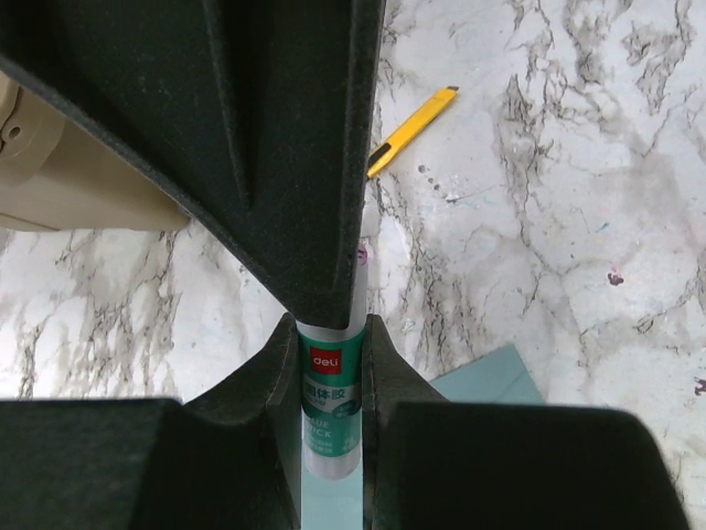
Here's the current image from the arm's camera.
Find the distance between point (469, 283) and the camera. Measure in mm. 310 mm
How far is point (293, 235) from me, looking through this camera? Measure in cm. 9.2 cm
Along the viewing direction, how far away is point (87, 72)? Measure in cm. 7.6 cm
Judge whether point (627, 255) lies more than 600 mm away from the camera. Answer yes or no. no
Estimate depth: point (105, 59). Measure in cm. 7.4 cm
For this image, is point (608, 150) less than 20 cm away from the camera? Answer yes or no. no
